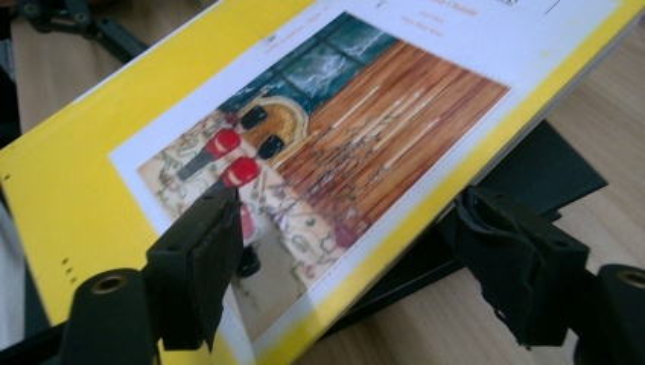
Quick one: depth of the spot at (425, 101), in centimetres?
12.6 cm
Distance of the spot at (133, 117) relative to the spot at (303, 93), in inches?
3.0 in
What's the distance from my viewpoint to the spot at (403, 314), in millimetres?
139 mm
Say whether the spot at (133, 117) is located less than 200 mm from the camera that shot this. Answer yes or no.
Yes
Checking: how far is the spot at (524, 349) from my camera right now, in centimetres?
12.7 cm
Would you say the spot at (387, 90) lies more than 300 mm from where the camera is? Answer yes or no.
No
